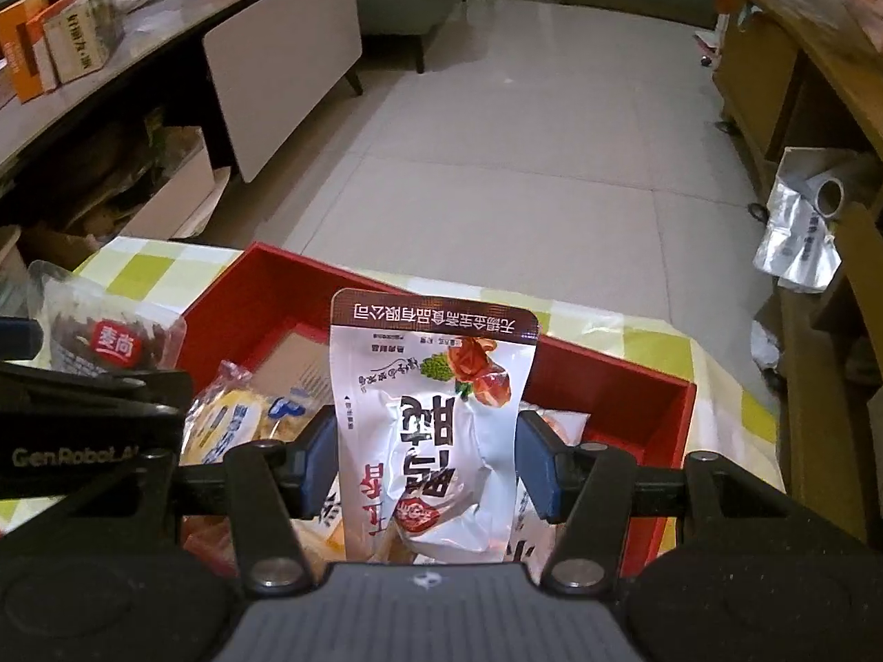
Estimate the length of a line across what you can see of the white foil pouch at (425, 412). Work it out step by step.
True span ≈ 7.3 cm
Edge pixels: (412, 551), (436, 298)
Span in the image = √((436 − 412)² + (551 − 298)²) = 254 px
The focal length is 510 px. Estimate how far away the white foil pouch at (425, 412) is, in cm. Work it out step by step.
Depth = focal length × true span ÷ span in the image = 510 × 7.3 ÷ 254 = 14.7 cm
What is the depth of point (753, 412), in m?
0.326
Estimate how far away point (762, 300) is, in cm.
70.6
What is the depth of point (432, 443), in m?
0.140
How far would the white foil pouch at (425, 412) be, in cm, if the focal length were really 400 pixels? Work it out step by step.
Depth = focal length × true span ÷ span in the image = 400 × 7.3 ÷ 254 = 11.5 cm
